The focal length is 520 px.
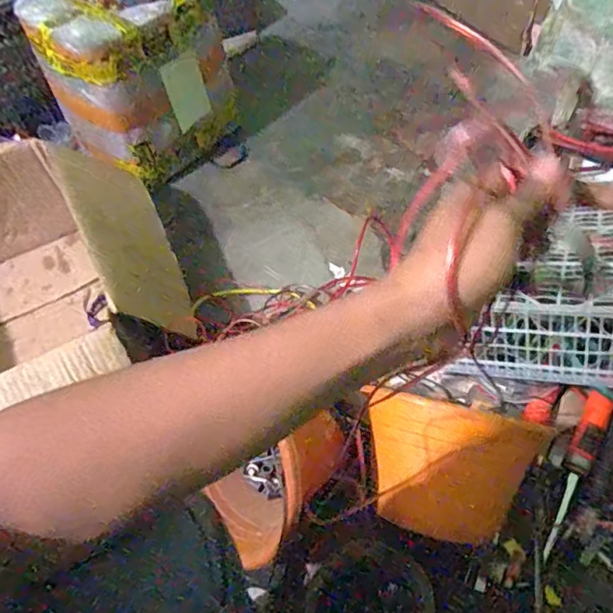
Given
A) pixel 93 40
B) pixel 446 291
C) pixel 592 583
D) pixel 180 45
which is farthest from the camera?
pixel 180 45

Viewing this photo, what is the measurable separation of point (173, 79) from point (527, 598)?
110.4 cm

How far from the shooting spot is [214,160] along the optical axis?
1.24 metres

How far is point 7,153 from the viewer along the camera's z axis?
0.98 metres

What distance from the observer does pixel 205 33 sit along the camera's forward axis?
1.09 m

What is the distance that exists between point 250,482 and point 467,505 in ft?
1.00

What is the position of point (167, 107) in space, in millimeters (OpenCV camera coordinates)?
(-284, -410, 1119)

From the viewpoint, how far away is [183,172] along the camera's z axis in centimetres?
122.2

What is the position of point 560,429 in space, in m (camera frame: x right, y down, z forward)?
(0.398, 0.192, 0.772)

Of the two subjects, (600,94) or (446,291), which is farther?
(600,94)

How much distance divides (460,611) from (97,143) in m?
1.06

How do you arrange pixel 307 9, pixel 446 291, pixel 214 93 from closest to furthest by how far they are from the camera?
pixel 446 291 < pixel 214 93 < pixel 307 9

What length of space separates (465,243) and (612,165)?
104.6 cm

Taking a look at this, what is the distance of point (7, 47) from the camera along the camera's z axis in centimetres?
117.7

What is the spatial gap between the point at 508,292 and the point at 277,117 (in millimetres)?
809

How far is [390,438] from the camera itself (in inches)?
24.71

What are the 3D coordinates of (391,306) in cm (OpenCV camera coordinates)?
(4.5, 0.1, 26.8)

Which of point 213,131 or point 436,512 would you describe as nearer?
point 436,512

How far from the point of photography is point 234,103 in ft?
3.99

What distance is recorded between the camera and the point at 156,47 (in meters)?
1.04

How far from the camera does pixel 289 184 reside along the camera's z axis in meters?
1.19

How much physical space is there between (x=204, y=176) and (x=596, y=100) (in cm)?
92.7
